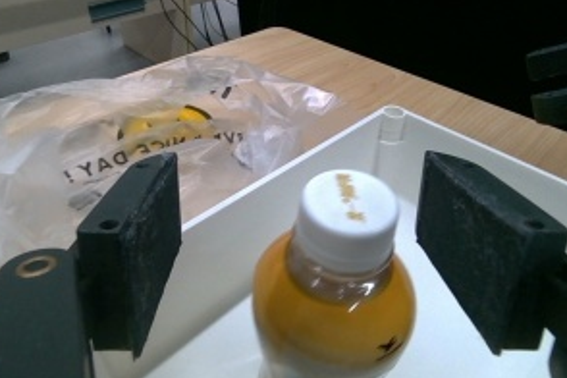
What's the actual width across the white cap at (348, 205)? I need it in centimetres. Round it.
3 centimetres

